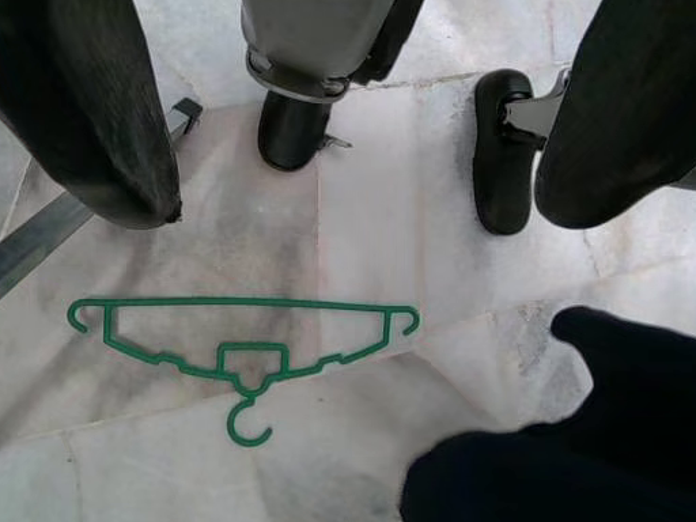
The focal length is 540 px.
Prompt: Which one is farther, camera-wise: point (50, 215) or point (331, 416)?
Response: Point (331, 416).

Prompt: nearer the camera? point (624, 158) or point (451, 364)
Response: Point (624, 158).

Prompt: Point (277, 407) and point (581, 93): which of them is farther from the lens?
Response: Point (277, 407).

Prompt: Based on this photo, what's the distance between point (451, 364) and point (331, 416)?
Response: Roughly 0.15 m.

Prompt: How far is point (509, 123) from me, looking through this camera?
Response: Roughly 0.60 m.

